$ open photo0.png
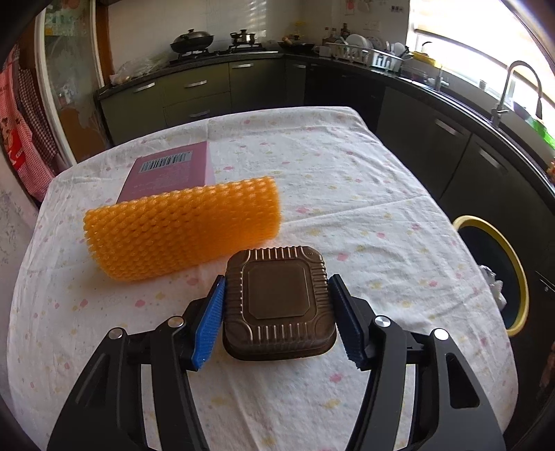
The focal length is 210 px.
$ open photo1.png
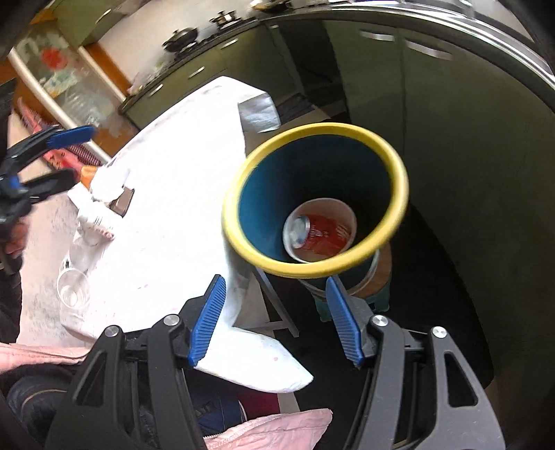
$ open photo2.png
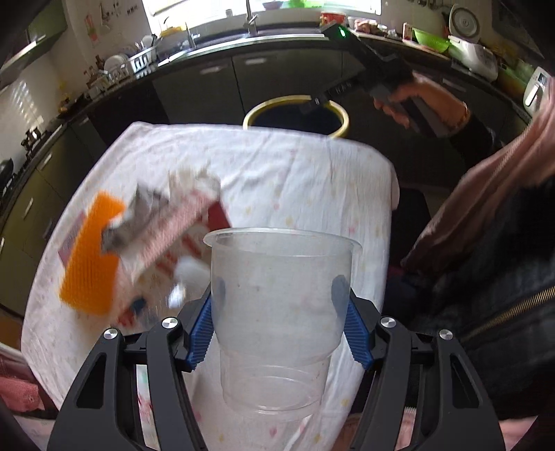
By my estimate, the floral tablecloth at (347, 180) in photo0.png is 232 mm from the camera.
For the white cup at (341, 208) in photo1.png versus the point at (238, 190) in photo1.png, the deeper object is the white cup at (341, 208) in photo1.png.
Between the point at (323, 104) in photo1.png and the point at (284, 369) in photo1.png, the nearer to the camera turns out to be the point at (284, 369) in photo1.png.
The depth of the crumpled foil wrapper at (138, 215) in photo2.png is 177 mm.
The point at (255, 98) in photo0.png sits 1288 mm from the camera.
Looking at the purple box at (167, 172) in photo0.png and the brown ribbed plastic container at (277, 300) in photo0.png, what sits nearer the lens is the brown ribbed plastic container.
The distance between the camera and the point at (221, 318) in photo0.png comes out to 102 mm.
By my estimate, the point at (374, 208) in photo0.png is 203 mm from the camera.
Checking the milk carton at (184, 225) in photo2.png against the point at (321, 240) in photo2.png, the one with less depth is the point at (321, 240) in photo2.png.
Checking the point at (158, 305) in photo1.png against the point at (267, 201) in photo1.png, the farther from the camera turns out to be the point at (267, 201) in photo1.png.
